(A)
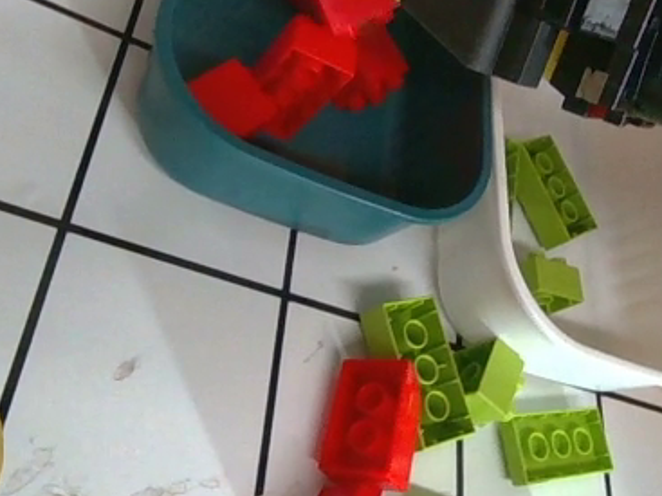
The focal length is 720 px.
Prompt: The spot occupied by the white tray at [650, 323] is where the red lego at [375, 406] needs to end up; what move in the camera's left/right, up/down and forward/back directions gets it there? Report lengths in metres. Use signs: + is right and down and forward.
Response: (+0.165, -0.005, +0.121)

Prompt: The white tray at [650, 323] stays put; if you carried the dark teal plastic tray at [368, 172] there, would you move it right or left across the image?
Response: right

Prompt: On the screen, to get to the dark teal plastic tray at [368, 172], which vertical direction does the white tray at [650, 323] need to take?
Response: up

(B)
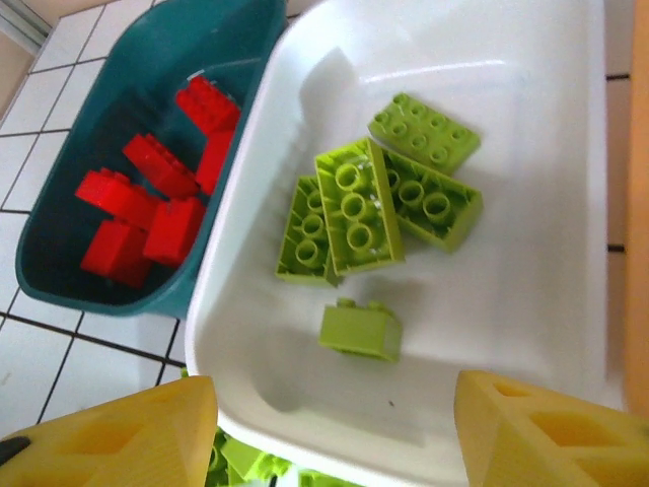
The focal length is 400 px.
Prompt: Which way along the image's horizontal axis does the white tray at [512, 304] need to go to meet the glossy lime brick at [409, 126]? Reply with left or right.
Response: left

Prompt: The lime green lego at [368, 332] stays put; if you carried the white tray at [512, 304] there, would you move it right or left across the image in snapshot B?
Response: left

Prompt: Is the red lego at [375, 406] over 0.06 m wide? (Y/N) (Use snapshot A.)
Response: N

